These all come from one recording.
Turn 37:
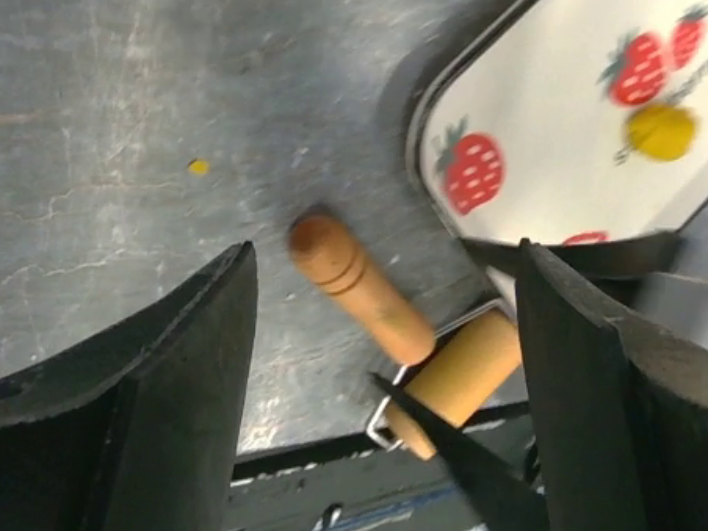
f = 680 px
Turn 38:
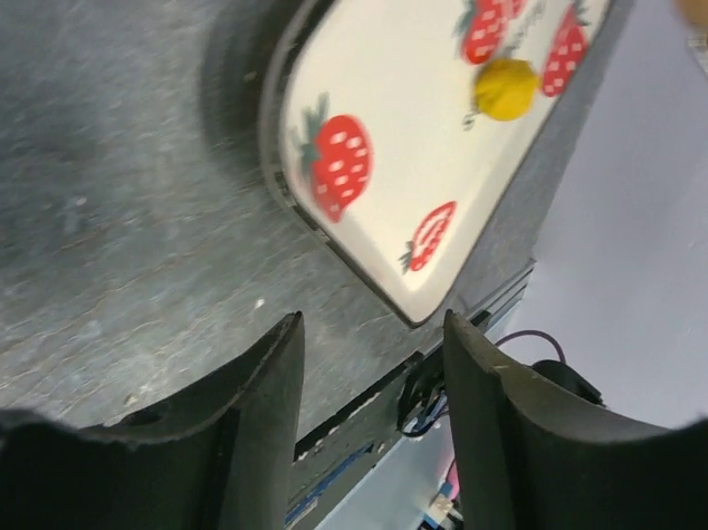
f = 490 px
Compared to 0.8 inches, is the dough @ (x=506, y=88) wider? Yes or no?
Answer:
yes
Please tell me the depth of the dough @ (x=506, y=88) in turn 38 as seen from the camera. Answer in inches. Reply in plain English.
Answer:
Approximately 11.1 inches.
